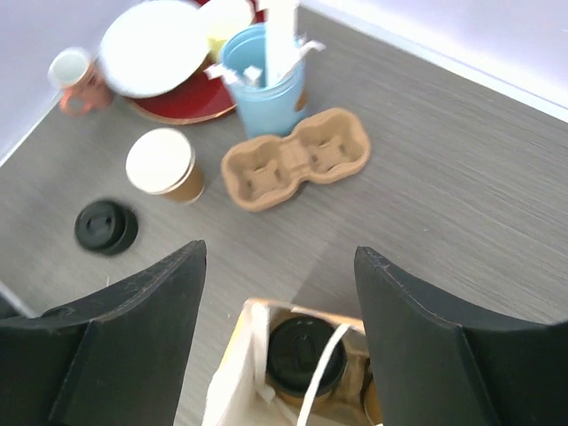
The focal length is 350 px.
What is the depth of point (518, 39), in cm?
51.1
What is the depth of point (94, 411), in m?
0.071
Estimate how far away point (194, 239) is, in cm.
54.2
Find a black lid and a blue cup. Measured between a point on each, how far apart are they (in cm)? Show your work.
Black lid: at (105, 225), depth ≈ 52.0 cm
Blue cup: at (272, 110), depth ≈ 46.9 cm
Offset across the image ≈ 29.9 cm
Depth offset = 52.0 − 46.9 = 5.1 cm
Distance = √(offset across the image² + depth offset²) = √(29.9² + 5.1²) = 30.3 cm
